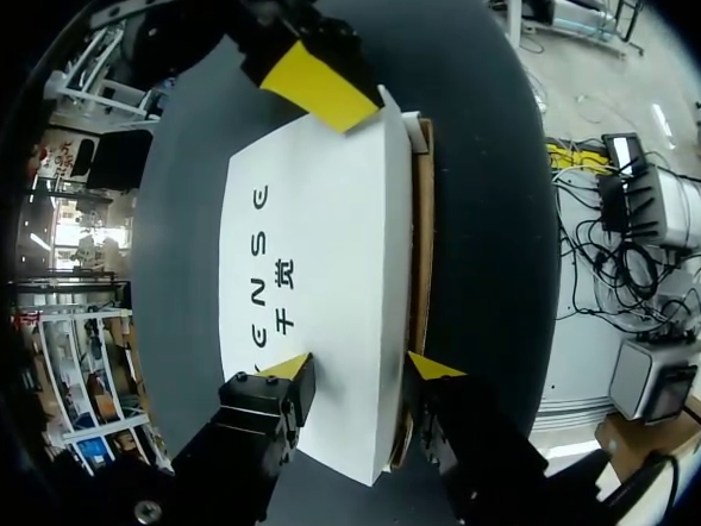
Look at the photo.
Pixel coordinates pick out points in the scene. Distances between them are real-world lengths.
Length of the straight line joining pixel column 511, row 405 and pixel column 569, row 318? A rough figure will do. Use a full sentence.
Pixel column 569, row 318 lies at a distance from pixel column 511, row 405 of about 75 centimeters.
Which is more close to camera, pixel column 511, row 405 or pixel column 569, row 318? Use a full sentence.
In the comparison between pixel column 511, row 405 and pixel column 569, row 318, the closer to the camera is pixel column 511, row 405.
What's the distance to pixel column 502, row 380 from the camera position? A rough figure will do. Use a full sentence.
The distance from the camera to pixel column 502, row 380 is 12 centimeters.
Going by depth from the camera, is pixel column 509, row 271 the nearer one relative to pixel column 301, row 399? Reply YES or NO.
NO
